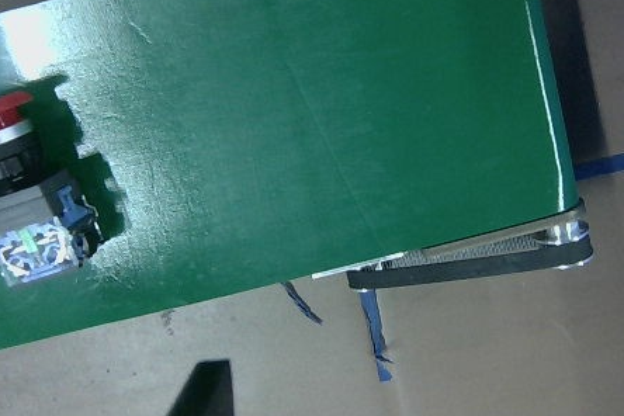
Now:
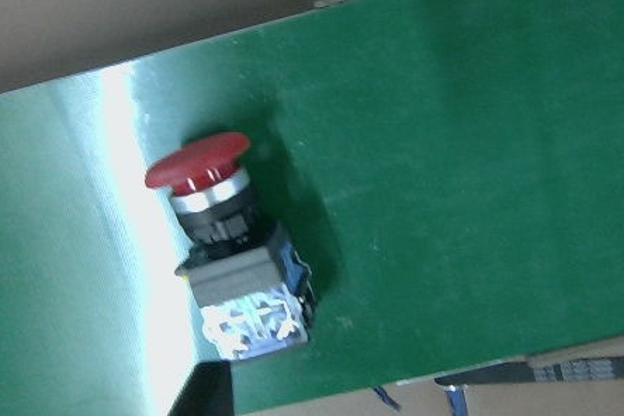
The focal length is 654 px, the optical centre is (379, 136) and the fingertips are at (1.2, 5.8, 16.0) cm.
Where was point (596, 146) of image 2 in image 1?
[473, 73]
